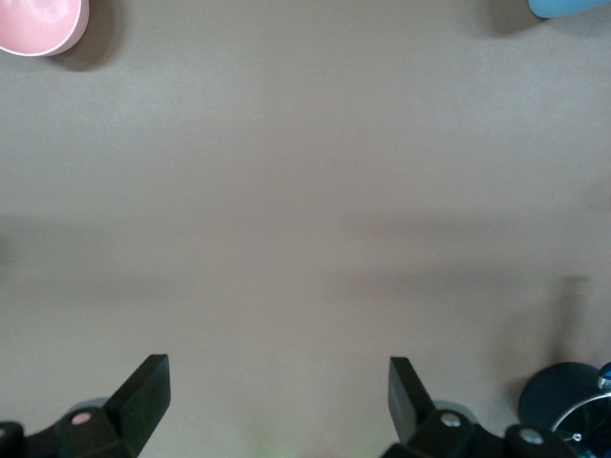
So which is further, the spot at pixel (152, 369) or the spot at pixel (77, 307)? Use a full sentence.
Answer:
As for the spot at pixel (152, 369) and the spot at pixel (77, 307), the farther away is the spot at pixel (77, 307).
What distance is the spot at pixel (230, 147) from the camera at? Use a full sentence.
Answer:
In this image, the depth of the spot at pixel (230, 147) is roughly 50.6 cm.
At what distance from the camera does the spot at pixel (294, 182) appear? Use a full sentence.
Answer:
The camera is separated from the spot at pixel (294, 182) by 52.0 cm.
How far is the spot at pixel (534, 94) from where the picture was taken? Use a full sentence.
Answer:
Along the camera's viewing axis, the spot at pixel (534, 94) is 49.5 cm out.
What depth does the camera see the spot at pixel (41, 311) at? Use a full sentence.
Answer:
Along the camera's viewing axis, the spot at pixel (41, 311) is 56.2 cm out.
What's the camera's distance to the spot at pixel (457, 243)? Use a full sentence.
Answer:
Judging by eye, the spot at pixel (457, 243) is 54.5 cm from the camera.
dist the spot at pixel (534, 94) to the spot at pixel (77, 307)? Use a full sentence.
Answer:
Measured in 3D, the distance from the spot at pixel (534, 94) to the spot at pixel (77, 307) is 71.9 cm.
